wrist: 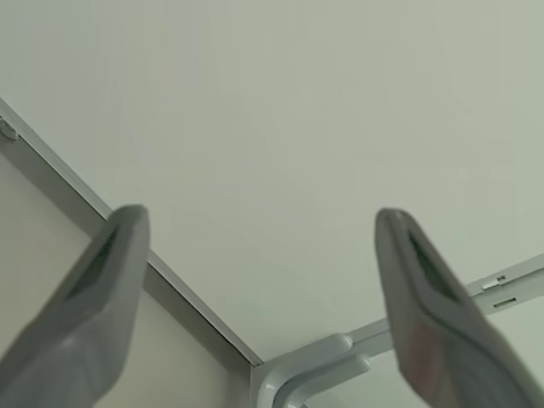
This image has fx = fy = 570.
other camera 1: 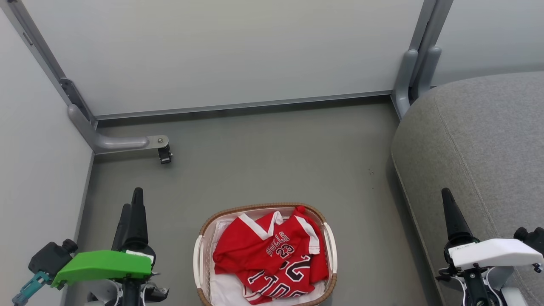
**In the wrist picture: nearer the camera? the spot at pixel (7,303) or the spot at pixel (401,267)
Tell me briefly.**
Going with the spot at pixel (401,267).

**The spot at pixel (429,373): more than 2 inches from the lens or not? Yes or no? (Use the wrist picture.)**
Yes.

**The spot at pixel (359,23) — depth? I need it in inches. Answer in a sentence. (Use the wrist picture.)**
The spot at pixel (359,23) sits about 25.3 inches away.

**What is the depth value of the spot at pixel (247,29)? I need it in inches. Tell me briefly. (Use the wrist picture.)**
Maybe 25.4 inches.

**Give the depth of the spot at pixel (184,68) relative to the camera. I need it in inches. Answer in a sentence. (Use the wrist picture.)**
It's roughly 26.4 inches from the lens.

